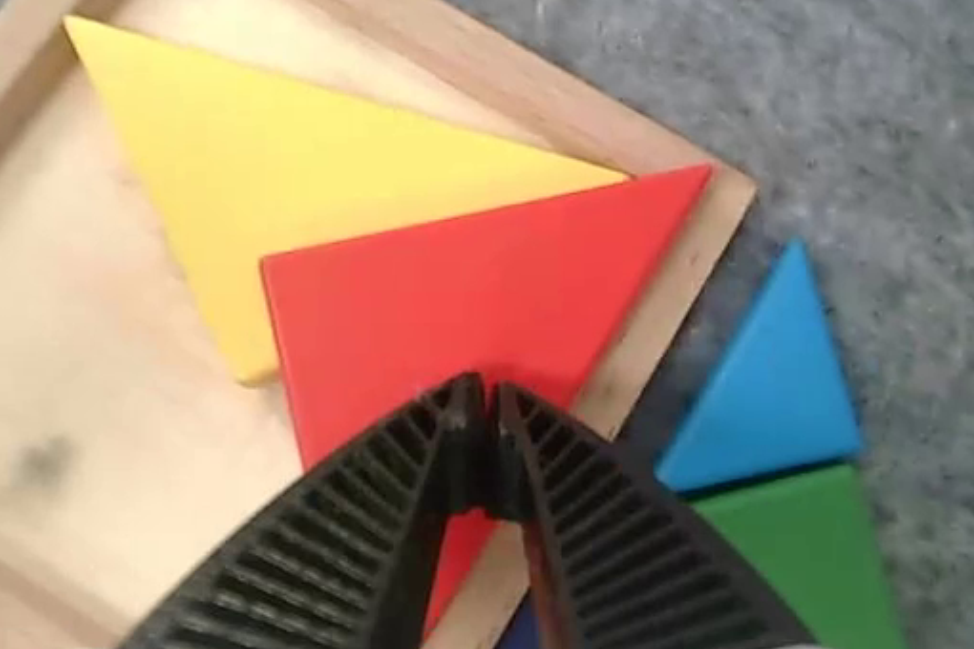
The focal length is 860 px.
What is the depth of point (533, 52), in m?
0.156
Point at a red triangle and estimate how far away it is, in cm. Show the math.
Pixel: (495, 287)
Edge pixels: (282, 362), (642, 285)
Size in pixels = √((642 - 282)² + (362 - 285)²) = 368 px
True size ≈ 5.7 cm
Distance from the camera = focal length · true size / size in pixels = 860 · 5.7 / 368 = 13.3 cm
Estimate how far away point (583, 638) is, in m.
0.082
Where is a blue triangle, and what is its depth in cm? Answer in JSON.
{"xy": [770, 382], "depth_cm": 13.7}
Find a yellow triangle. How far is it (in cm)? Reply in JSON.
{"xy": [285, 172], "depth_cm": 14.4}
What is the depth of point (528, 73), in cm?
14.8
